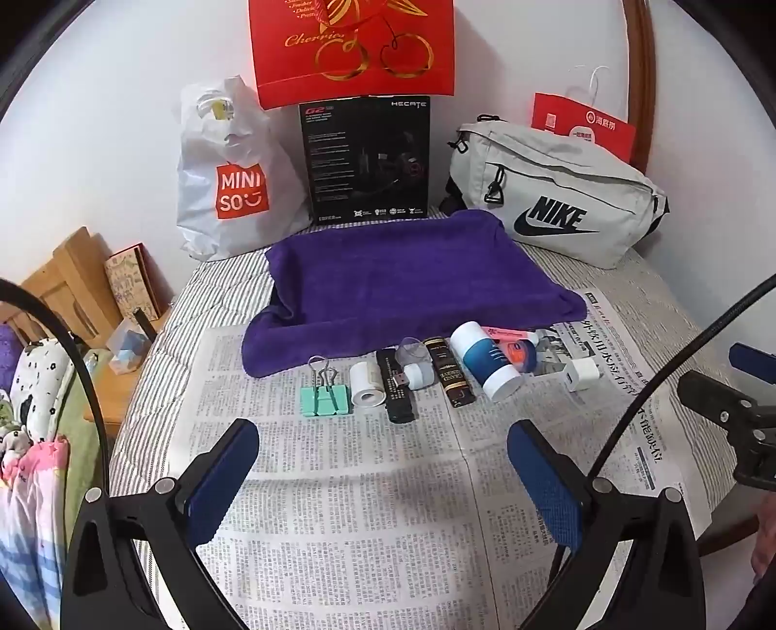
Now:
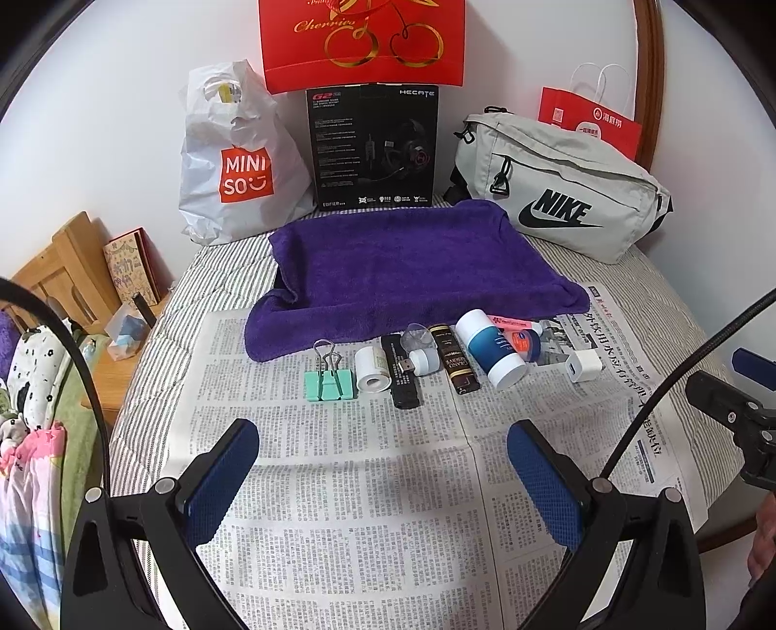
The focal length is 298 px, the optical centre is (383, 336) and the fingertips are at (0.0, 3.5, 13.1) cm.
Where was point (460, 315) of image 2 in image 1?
[455, 328]
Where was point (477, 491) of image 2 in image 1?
[473, 504]
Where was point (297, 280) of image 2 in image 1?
[293, 296]
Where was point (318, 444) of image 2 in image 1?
[314, 459]
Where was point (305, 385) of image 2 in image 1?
[301, 401]
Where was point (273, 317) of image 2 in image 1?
[269, 333]
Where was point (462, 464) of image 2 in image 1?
[457, 478]
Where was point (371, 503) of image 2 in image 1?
[366, 517]
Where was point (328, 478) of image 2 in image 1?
[323, 492]
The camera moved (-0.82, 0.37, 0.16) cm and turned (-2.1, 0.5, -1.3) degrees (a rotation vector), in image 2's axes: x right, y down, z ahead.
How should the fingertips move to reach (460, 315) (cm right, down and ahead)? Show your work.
Same point in image 1: (455, 328)
Lens distortion: small
With the camera's turn undone = (455, 328) rotated by (2.1, -0.5, 1.3) degrees = (453, 319)
Disparity in x = 453 - 460 = -7 px, too small to triangulate
Depth ≈ 30.0 cm
Right of the camera ≈ 8.0 cm
Down from the camera ≈ -2.1 cm
Offset = (right, down, depth) - fingertips = (8.0, -2.1, 30.0) - (0.0, 3.5, 13.1) = (8.0, -5.6, 16.9) cm
Would the fingertips close on that exact spot? no
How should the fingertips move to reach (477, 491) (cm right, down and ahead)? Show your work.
Same point in image 1: (473, 504)
Lens distortion: too large to triangulate
Depth ≈ 19.2 cm
Right of the camera ≈ 7.0 cm
Down from the camera ≈ 11.5 cm
Offset = (right, down, depth) - fingertips = (7.0, 11.5, 19.2) - (0.0, 3.5, 13.1) = (7.0, 8.0, 6.1) cm
Would the fingertips close on that exact spot? no
